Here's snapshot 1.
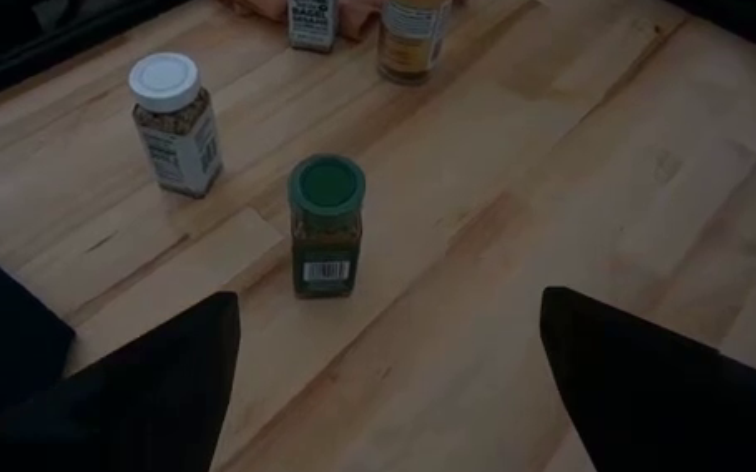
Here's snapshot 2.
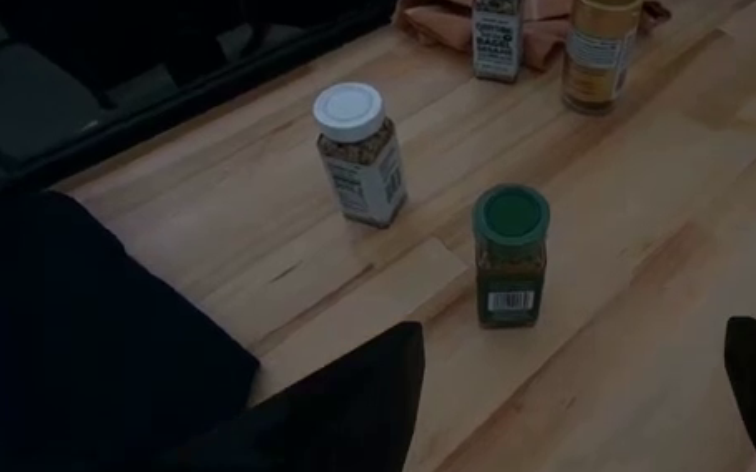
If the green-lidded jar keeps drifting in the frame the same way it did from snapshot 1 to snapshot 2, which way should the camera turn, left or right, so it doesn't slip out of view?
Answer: right
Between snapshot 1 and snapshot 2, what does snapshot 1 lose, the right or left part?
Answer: left
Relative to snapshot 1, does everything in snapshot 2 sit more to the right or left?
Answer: right
